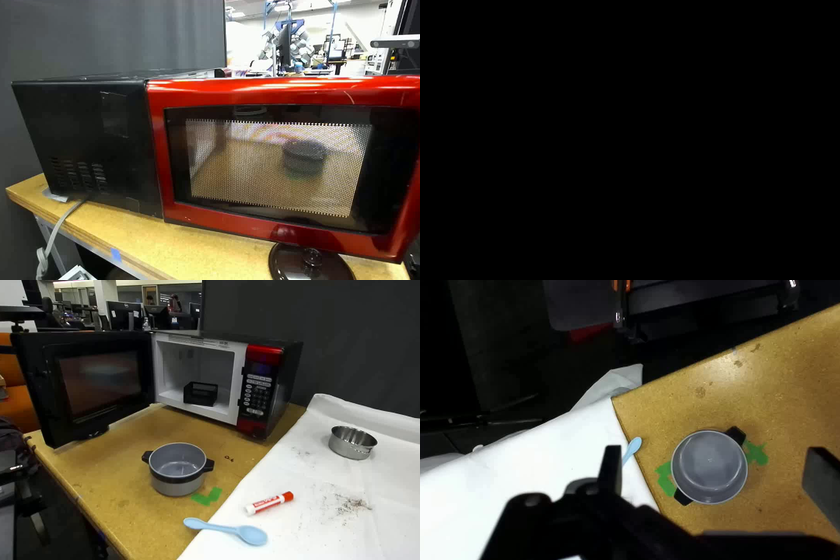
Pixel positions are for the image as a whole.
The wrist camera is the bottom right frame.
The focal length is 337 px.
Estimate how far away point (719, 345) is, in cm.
133.4
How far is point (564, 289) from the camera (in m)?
0.647
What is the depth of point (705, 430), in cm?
61.1
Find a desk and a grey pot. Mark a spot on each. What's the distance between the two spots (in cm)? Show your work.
Desk: at (818, 379), depth ≈ 56.4 cm
Grey pot: at (708, 465), depth ≈ 61.3 cm
Difference in the image plane ≈ 23.3 cm
Depth difference = 61.3 - 56.4 = 4.9 cm
Straight-line distance = √(difference in the image plane² + depth difference²) = √(23.3² + 4.9²) = 23.8 cm
